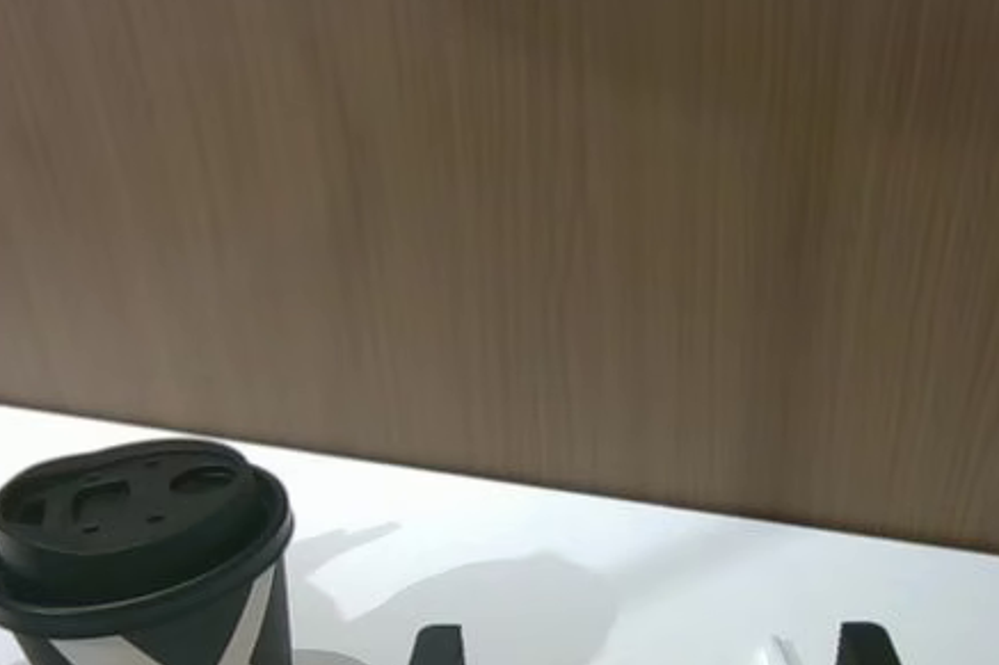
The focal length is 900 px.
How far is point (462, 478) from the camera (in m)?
0.494
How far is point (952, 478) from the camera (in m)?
0.407
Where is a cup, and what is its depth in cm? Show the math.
Location: (129, 561)
Edges: (11, 632), (285, 625)
Size in the image = √((285 - 11)² + (632 - 625)²) = 274 px
Real size ≈ 7.6 cm
Depth = focal length · real size / size in the image = 900 · 7.6 / 274 = 25.0 cm
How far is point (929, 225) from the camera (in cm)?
35.8
